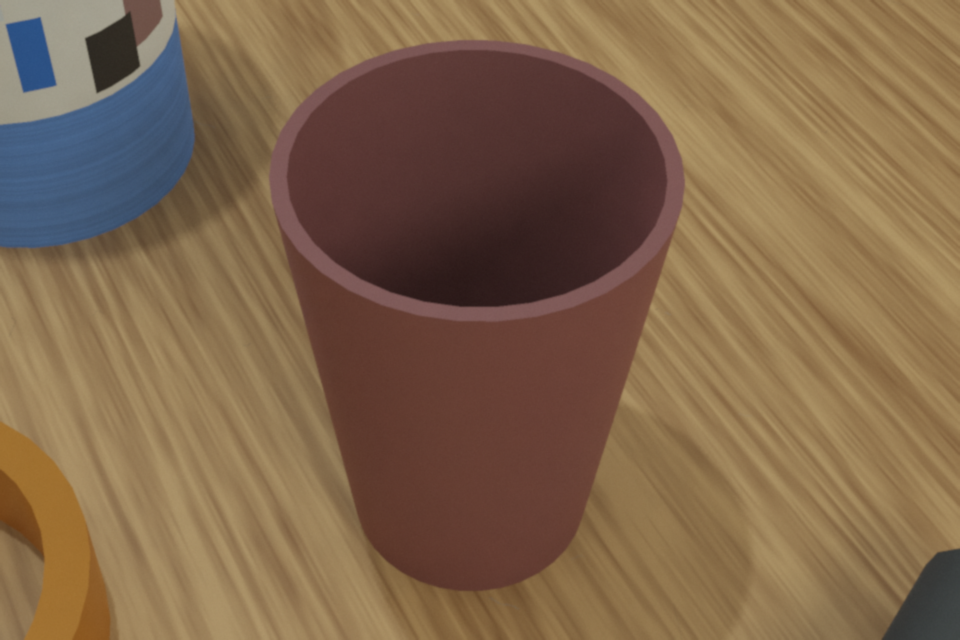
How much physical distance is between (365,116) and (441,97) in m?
0.016

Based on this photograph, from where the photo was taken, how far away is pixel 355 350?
25.6cm

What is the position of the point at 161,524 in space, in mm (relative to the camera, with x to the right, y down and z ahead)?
(-68, 43, 325)

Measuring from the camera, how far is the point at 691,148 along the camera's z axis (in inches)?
16.09

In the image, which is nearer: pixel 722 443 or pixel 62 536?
pixel 62 536

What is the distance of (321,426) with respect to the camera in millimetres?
343

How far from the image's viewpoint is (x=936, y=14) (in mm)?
451

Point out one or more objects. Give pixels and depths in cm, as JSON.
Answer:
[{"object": "cup", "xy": [474, 226], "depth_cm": 31.1}]

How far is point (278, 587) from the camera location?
315 mm

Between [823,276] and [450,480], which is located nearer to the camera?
[450,480]

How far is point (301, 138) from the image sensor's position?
0.269m

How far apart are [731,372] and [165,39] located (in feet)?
0.515

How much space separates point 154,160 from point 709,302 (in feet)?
0.465

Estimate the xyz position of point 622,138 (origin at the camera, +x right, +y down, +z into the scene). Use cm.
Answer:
(2.6, -3.3, 27.9)

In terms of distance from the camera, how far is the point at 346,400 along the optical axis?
0.902 feet

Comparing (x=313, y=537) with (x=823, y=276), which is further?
(x=823, y=276)

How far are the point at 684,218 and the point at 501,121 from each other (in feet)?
0.358

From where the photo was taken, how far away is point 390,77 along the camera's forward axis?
0.282 meters
